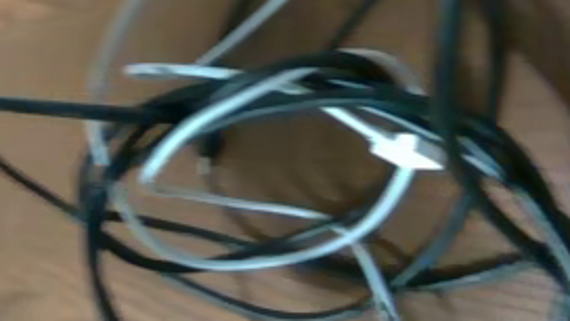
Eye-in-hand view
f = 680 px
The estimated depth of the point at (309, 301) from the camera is 0.264 meters.
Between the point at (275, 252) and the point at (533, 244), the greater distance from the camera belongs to the point at (275, 252).
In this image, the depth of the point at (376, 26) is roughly 0.244 meters.
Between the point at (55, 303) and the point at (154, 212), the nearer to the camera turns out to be the point at (154, 212).
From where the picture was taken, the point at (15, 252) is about 0.444 meters away.
